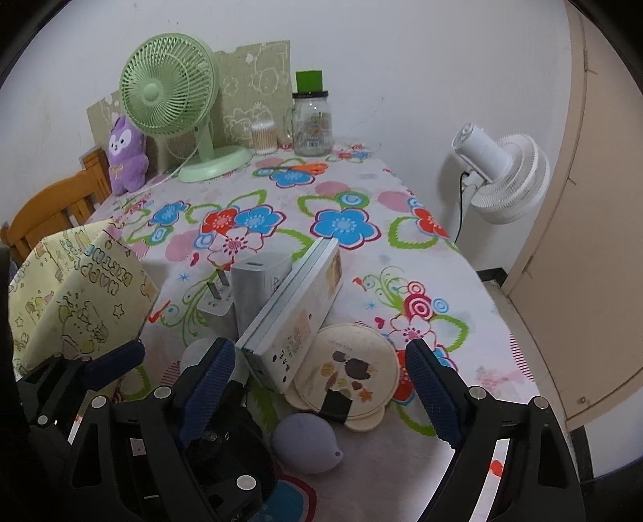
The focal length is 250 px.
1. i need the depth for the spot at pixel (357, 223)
roughly 29.1 centimeters
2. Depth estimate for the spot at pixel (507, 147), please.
roughly 45.5 centimeters
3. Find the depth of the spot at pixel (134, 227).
roughly 33.0 centimeters
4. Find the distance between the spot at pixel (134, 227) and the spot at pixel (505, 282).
roughly 151.5 centimeters
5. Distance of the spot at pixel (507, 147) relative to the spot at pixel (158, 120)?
roughly 81.0 centimeters
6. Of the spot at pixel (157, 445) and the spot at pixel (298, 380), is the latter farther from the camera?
yes
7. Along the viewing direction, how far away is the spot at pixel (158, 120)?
roughly 30.4 centimeters
